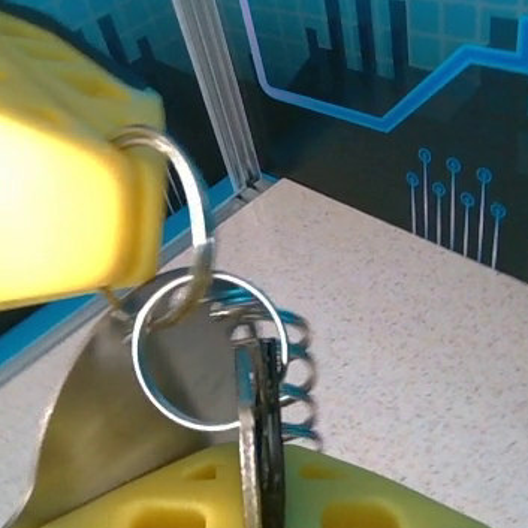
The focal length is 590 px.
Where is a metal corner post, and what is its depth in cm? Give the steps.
Pixel: (213, 56)
Edges: (186, 43), (223, 32)
Size in pixels = √((223 - 186)² + (43 - 32)²) = 39 px
Actual size ≈ 5.3 cm
Depth = focal length × actual size / size in pixels = 590 × 5.3 / 39 = 80.2 cm
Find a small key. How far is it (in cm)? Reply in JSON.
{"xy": [269, 479], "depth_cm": 6.6}
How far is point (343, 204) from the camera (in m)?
0.82
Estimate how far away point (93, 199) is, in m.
0.07
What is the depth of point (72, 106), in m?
0.07
